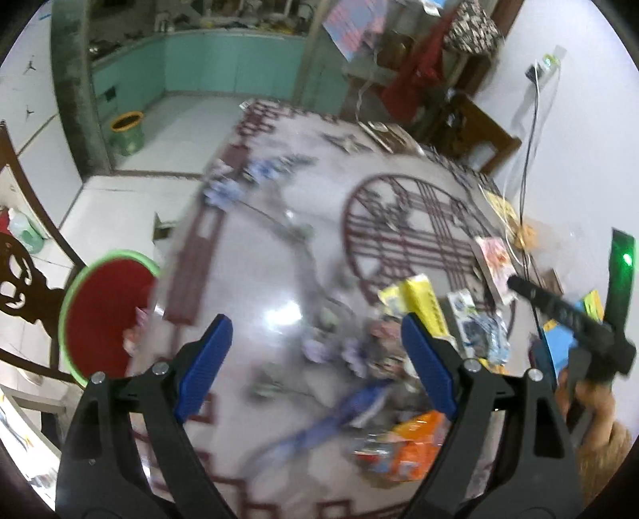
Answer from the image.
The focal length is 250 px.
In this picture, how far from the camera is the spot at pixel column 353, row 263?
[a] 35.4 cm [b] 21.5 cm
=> a
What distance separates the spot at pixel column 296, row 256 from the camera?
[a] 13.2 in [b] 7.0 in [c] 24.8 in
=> a
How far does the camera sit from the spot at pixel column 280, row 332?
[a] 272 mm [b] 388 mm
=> a
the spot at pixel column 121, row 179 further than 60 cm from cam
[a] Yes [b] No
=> a
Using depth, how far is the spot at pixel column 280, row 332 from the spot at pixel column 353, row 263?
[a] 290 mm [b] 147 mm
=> b
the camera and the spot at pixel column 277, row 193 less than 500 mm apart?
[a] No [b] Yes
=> b
